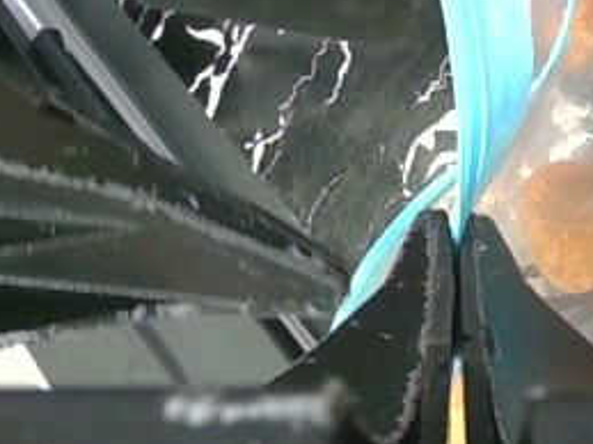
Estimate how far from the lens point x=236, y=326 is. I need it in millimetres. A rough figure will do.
Roughly 392 mm

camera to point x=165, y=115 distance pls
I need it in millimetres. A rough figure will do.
Roughly 413 mm

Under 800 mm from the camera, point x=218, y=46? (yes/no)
Yes

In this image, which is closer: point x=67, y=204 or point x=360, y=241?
Point x=67, y=204

